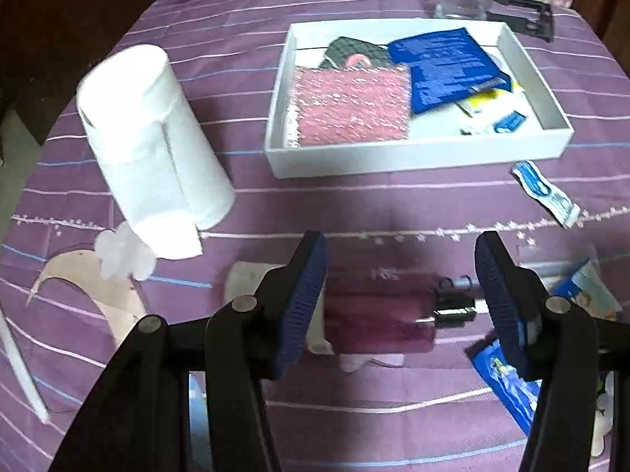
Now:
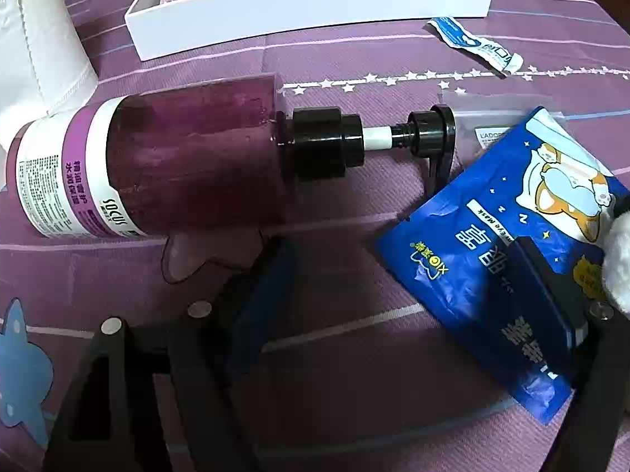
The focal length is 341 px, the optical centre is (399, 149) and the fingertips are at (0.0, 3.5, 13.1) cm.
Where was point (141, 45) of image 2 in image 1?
[278, 169]
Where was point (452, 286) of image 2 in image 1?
[509, 382]
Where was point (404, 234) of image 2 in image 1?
[488, 353]
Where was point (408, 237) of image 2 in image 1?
[490, 355]
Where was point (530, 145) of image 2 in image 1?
[571, 294]
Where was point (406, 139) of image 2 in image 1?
[497, 308]
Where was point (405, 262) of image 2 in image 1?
[486, 368]
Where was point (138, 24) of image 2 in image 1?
[277, 157]
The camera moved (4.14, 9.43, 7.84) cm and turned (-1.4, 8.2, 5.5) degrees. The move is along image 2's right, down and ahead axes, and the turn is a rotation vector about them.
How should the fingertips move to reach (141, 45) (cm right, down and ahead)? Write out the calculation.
Same point in image 1: (278, 169)
Lens distortion: too large to triangulate
Depth ≈ 17.9 cm
Right of the camera ≈ -18.0 cm
Down from the camera ≈ -7.3 cm
From the fingertips = (right, down, depth) − fingertips = (-18.0, -7.3, 17.9) − (0.0, 3.5, 13.1) = (-18.0, -10.8, 4.8) cm
Is that point where the fingertips would close? no
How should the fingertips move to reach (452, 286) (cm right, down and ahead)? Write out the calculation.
Same point in image 1: (509, 382)
Lens distortion: too large to triangulate
Depth ≈ 11.4 cm
Right of the camera ≈ 1.9 cm
Down from the camera ≈ 4.9 cm
From the fingertips = (right, down, depth) − fingertips = (1.9, 4.9, 11.4) − (0.0, 3.5, 13.1) = (1.9, 1.4, -1.7) cm
Is that point where the fingertips would close? yes
